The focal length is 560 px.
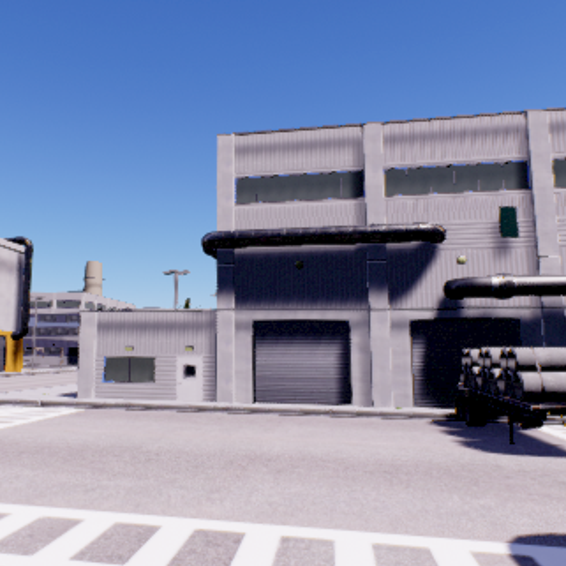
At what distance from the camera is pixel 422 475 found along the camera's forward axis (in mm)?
14530

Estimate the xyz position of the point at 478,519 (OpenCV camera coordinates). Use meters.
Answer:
(3.38, 4.21, 10.86)

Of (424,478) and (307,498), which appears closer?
(307,498)

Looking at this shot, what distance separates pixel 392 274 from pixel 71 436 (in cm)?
1825

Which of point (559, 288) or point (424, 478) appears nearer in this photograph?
point (424, 478)

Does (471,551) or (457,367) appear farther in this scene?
(457,367)

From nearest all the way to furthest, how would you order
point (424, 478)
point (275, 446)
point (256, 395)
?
point (424, 478)
point (275, 446)
point (256, 395)

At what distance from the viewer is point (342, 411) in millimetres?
27313

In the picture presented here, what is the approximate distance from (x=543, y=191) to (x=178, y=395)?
21.4 m

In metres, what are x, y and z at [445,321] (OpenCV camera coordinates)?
(7.96, 1.95, 30.30)

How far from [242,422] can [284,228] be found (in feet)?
35.7

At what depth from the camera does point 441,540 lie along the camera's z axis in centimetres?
952

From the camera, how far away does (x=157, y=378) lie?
30.7 meters

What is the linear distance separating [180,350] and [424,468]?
58.9 feet

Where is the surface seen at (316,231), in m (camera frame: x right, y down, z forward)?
(1.54, -2.66, 29.82)

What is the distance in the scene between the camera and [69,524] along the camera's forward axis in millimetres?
9216

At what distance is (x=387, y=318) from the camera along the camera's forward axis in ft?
98.2

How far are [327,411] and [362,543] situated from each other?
18.4m

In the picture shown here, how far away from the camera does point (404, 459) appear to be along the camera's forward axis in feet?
54.5

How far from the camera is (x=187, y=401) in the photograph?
3045cm

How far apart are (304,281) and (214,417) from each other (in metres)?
9.02

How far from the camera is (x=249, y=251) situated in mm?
31129

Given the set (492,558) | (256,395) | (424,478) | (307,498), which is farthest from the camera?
(256,395)
